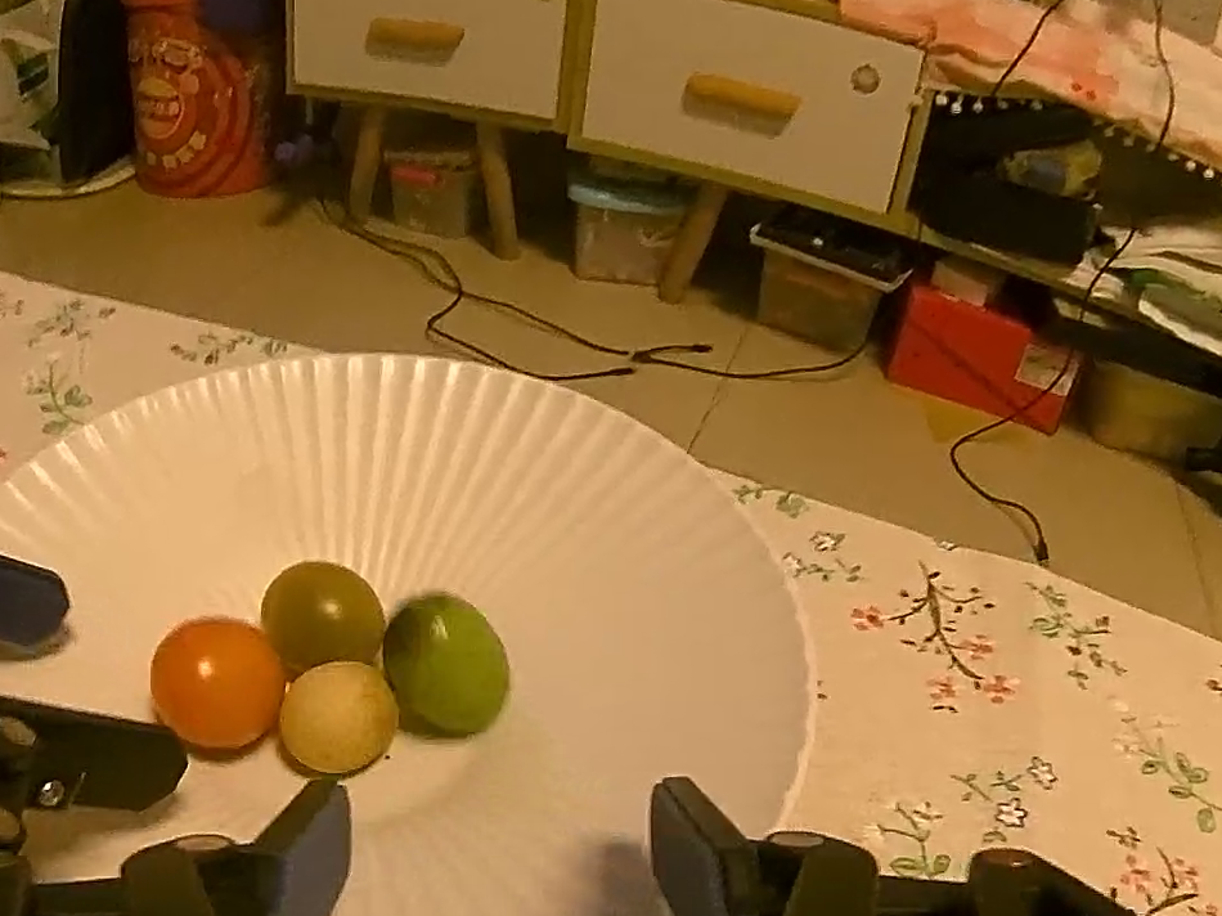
1. With respect to the white ribbed plate near [503, 907], does the orange tomato near [218, 676] appear down or up in the frame?
Up
2. Quick check: is the green fruit near [445, 658] more than 10 mm wide?
Yes
3. The white ribbed plate near [503, 907] doesn't move. Which way, right or left, does the orange tomato near [218, 676] need to travel in the image to reach it?
Right
4. Determine if the orange tomato near [218, 676] sits right or left of the green fruit near [445, 658] in the picture.
Left
5. Down or up: in the picture, where is the green fruit near [445, 658] compared with the white ribbed plate near [503, 907]?
Up
